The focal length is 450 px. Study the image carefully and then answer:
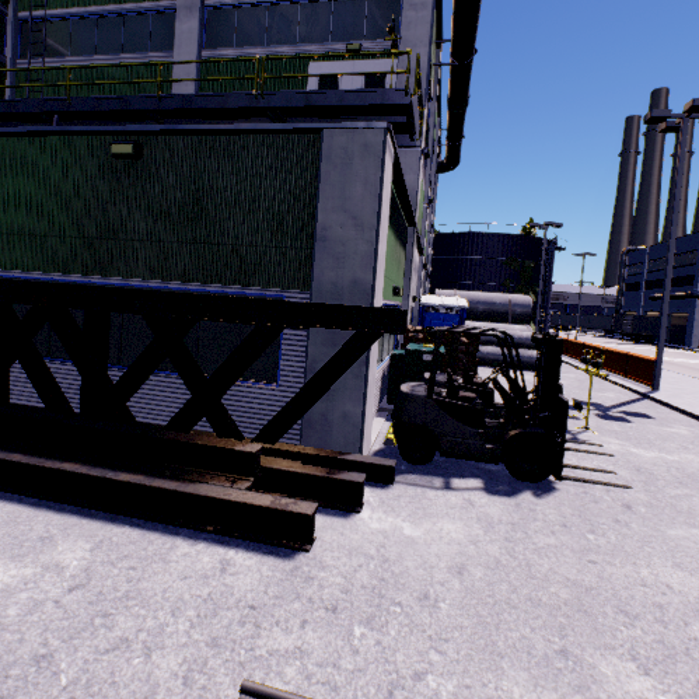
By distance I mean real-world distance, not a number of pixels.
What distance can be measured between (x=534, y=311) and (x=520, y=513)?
180 feet

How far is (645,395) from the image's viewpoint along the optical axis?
15834 millimetres

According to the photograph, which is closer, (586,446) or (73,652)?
(73,652)

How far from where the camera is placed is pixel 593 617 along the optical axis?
13.2 feet

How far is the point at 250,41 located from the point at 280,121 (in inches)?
184

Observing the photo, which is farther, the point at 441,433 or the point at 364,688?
the point at 441,433

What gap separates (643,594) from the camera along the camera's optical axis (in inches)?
174

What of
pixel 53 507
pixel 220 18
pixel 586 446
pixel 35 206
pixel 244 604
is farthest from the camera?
pixel 220 18

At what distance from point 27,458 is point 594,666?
597 cm

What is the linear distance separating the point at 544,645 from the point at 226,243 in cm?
640

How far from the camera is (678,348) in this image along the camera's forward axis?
5377 cm

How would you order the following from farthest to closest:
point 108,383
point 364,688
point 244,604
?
point 108,383, point 244,604, point 364,688

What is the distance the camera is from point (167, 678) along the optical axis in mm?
3011

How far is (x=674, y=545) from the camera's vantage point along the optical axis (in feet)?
17.8

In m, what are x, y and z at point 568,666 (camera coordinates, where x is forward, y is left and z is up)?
(3.45, -1.58, -2.28)

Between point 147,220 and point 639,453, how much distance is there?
33.3 feet

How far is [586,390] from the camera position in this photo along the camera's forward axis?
16.5 metres

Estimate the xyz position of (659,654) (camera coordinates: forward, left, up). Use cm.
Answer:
(365, -237, -232)

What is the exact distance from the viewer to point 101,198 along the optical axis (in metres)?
7.54

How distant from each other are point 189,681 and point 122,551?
5.76 feet

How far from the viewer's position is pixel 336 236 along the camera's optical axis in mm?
6600

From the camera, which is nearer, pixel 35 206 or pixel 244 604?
pixel 244 604

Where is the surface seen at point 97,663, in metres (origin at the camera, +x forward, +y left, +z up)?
(3.07, 1.68, -2.07)
